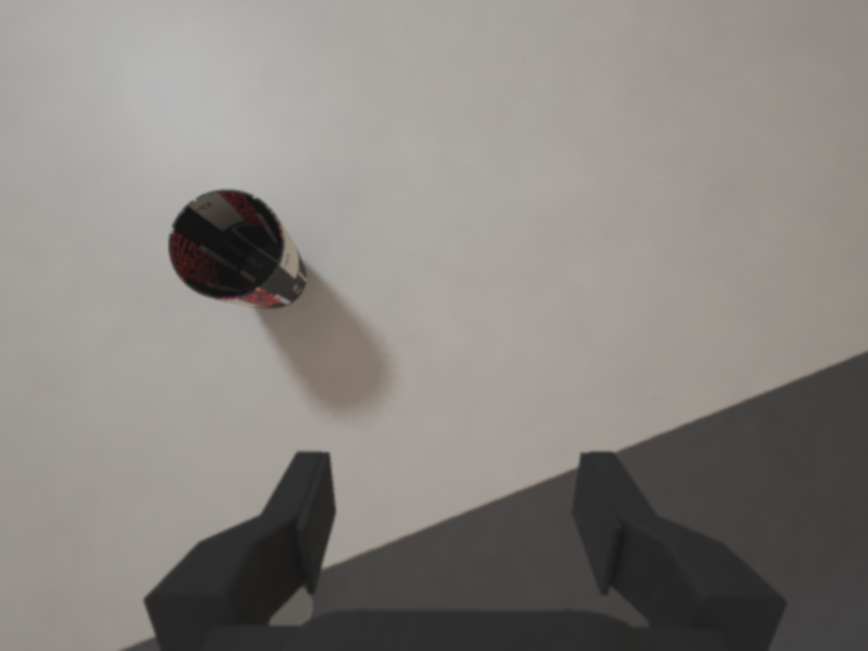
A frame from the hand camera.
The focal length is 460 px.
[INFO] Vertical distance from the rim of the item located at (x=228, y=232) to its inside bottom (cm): 8 centimeters
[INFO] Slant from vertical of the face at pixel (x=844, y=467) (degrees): 90°
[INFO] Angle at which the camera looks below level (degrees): 84°
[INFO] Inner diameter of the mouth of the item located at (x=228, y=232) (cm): 5 centimeters
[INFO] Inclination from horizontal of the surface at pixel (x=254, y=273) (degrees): 0°
